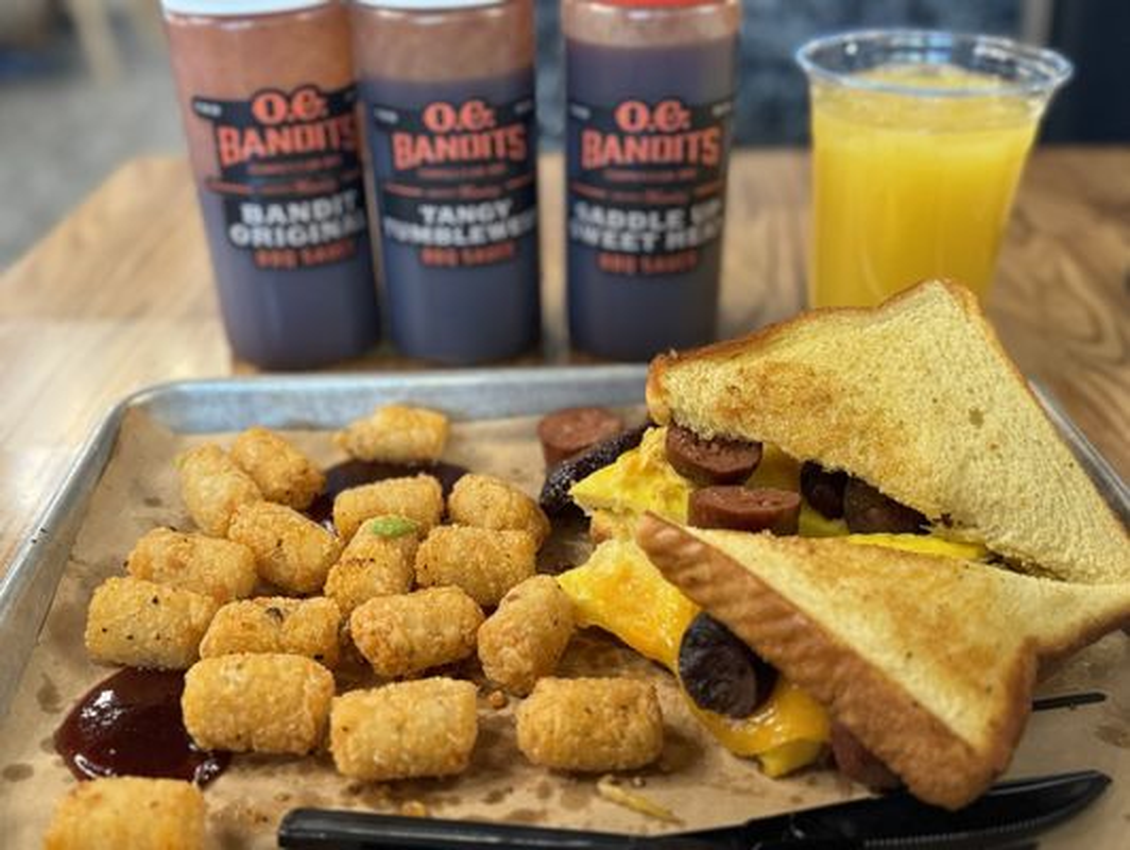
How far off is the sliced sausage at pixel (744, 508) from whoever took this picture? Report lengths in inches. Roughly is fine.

18

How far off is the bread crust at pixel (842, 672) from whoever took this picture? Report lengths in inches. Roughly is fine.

16

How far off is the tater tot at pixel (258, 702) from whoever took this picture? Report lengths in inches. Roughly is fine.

17

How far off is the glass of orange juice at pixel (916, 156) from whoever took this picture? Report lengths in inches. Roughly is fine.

22

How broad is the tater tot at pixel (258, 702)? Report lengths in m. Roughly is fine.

0.02

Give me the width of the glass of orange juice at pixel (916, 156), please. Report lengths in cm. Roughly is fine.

9

